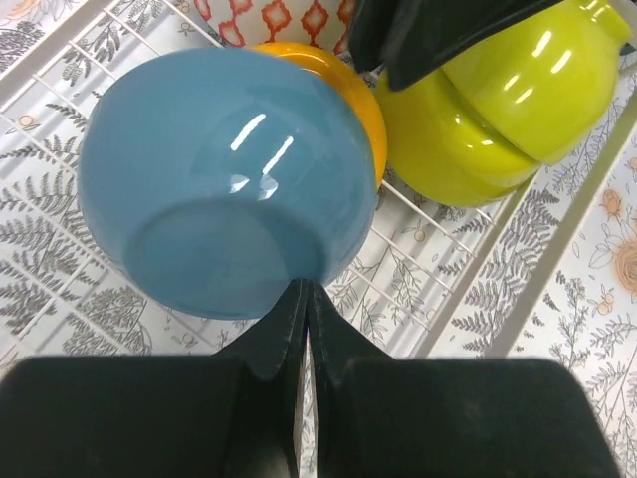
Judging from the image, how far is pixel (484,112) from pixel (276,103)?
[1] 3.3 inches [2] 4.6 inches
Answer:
[2] 4.6 inches
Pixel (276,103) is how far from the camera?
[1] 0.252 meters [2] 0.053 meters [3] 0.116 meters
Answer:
[3] 0.116 meters
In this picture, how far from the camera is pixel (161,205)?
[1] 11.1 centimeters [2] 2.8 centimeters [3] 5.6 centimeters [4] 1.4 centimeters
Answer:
[1] 11.1 centimeters
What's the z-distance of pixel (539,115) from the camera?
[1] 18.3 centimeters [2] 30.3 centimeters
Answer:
[1] 18.3 centimeters
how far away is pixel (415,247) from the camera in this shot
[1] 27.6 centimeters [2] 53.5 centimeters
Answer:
[1] 27.6 centimeters
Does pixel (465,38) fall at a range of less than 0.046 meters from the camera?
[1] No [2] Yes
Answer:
[1] No
